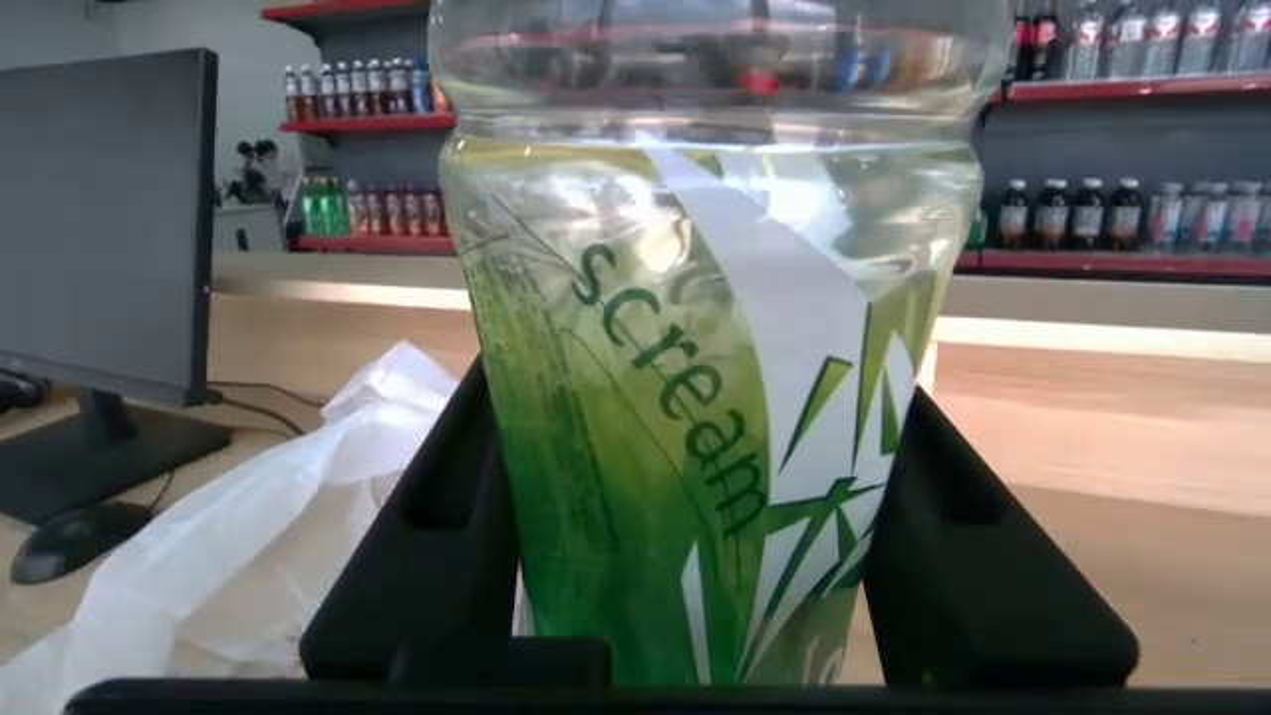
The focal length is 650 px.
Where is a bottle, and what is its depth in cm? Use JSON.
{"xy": [1087, 201], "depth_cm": 162.0}
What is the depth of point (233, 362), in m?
0.802
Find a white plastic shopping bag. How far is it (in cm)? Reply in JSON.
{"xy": [205, 594], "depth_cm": 39.0}
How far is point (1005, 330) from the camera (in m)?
0.391
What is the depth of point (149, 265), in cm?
49.2
